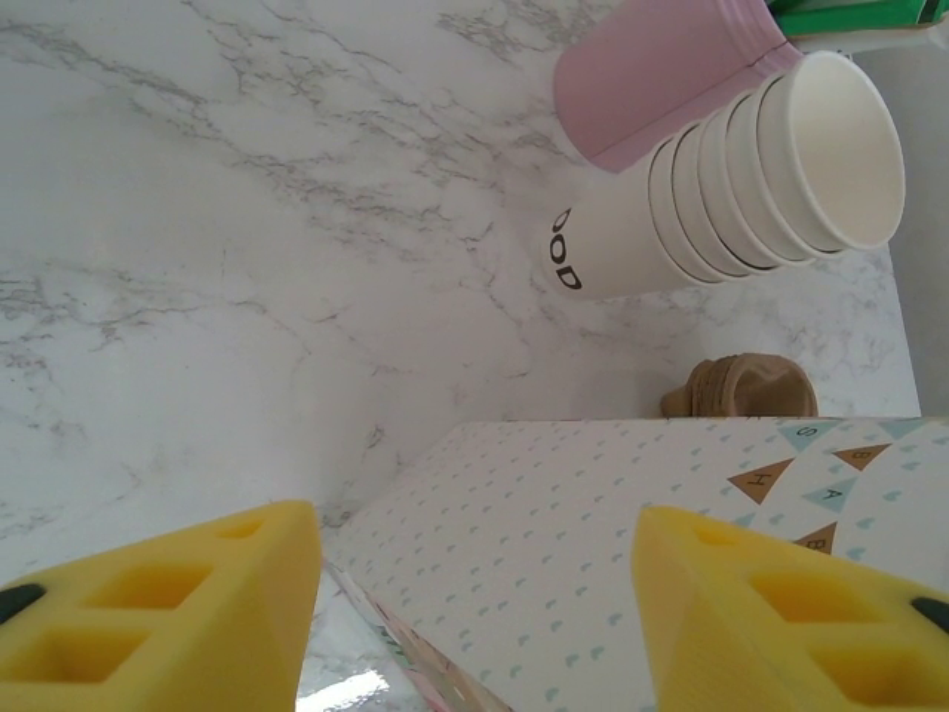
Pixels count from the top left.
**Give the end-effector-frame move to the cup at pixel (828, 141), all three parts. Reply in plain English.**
14.6cm right, 3.3cm up and 18.9cm forward.

